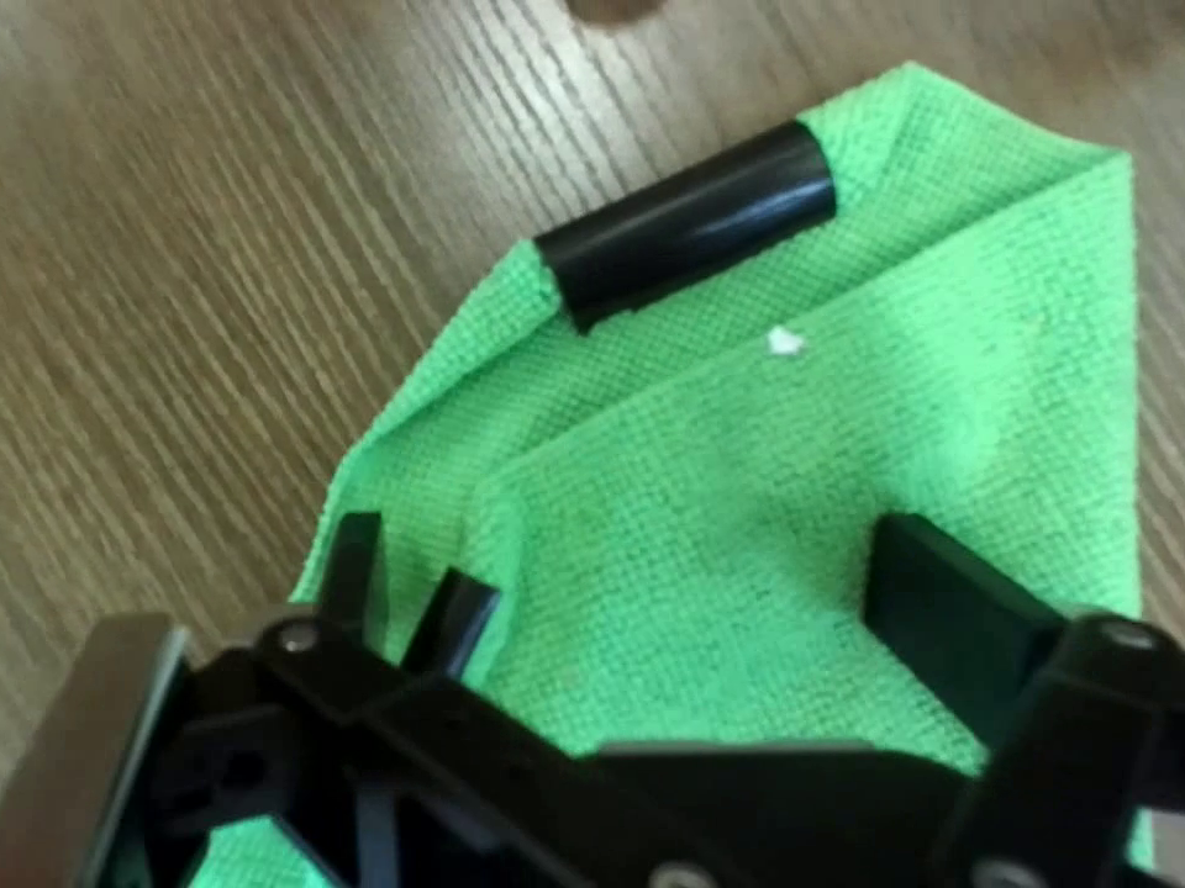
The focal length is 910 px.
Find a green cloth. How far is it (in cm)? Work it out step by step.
Position in the image: (647, 470)
Edges: (396, 395), (1134, 423)
Size in pixels = sqrt((1134 - 396)^2 + (423 - 395)^2) = 739 px
Real size ≈ 12.6 cm
Depth = focal length * real size / size in pixels = 910 * 12.6 / 739 = 15.5 cm
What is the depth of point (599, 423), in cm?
16.3
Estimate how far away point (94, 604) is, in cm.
17.3
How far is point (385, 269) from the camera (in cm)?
17.4
